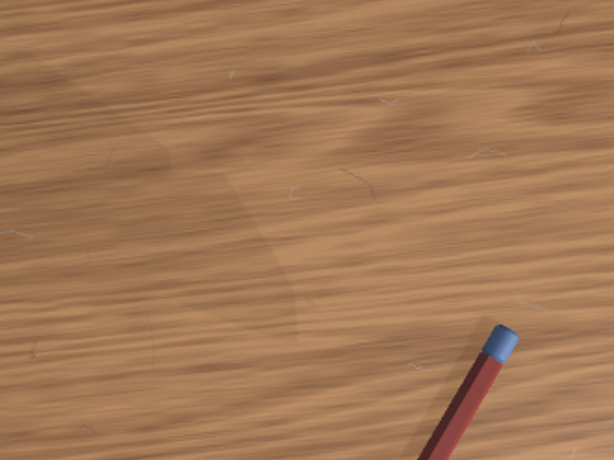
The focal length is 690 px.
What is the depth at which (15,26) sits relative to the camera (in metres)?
0.227

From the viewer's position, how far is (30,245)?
8.60 inches

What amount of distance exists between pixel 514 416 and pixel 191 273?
0.110 meters

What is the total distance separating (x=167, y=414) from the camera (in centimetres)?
21.2

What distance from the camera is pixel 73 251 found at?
0.218 meters

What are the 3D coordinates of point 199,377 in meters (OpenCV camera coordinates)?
(-0.034, 0.046, 0.214)

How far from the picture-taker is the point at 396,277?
0.714 ft

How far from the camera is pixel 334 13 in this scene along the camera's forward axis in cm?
22.8

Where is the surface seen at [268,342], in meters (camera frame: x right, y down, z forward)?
(-0.012, 0.035, 0.215)

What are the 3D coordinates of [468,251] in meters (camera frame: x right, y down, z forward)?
(0.051, 0.007, 0.219)

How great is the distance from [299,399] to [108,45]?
13.0 cm

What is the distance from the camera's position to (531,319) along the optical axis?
0.709 feet

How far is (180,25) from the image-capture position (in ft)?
0.747

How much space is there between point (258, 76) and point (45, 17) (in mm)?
73

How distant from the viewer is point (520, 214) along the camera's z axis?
220mm
